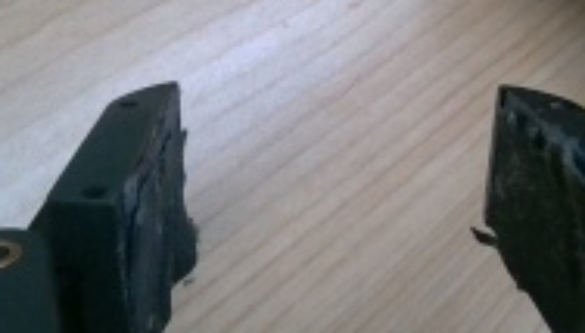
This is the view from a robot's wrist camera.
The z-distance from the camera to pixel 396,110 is 0.161 m.
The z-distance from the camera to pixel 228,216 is 0.140 m.
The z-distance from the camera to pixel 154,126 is 0.091 m.
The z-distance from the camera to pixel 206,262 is 0.136 m.
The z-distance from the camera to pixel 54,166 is 0.132 m.
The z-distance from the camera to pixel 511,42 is 0.179 m.
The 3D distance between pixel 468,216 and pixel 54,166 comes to 0.092 m.
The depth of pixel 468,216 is 0.159 m.
